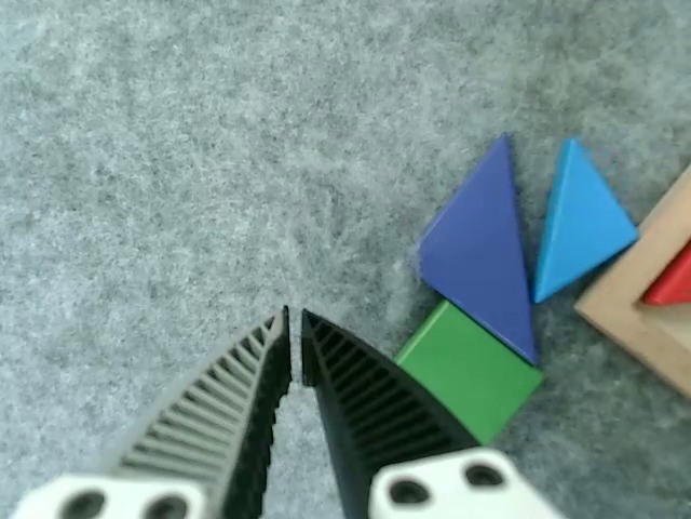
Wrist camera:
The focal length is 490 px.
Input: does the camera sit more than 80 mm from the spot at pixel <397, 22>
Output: Yes.
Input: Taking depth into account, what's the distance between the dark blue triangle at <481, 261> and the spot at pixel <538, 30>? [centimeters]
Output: 7.1 cm
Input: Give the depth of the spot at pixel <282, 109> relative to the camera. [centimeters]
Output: The depth is 15.2 cm.
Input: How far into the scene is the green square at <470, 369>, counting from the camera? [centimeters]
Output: Estimated at 13.8 cm.
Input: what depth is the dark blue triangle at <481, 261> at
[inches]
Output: Depth: 5.4 in.
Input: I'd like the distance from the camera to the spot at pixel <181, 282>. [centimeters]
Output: I'd estimate 15.6 cm.
